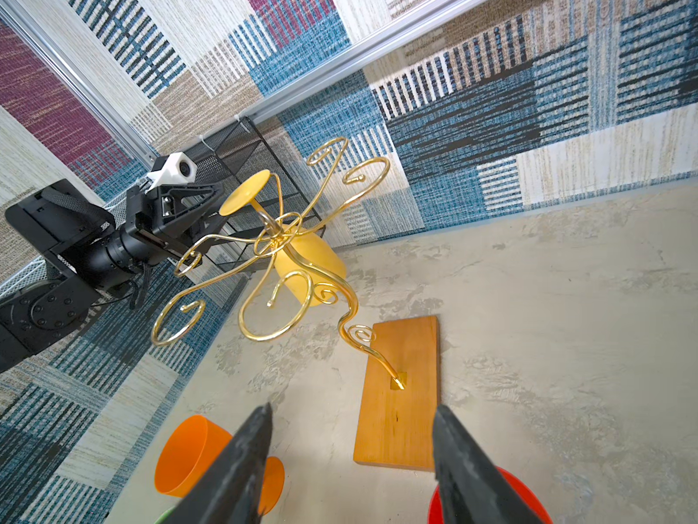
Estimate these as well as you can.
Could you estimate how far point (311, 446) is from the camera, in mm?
482 millimetres
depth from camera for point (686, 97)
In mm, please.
423 millimetres
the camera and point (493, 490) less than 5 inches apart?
yes
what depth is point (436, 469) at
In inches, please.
3.6 inches
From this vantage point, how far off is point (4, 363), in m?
0.282 metres
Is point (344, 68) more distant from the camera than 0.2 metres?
yes
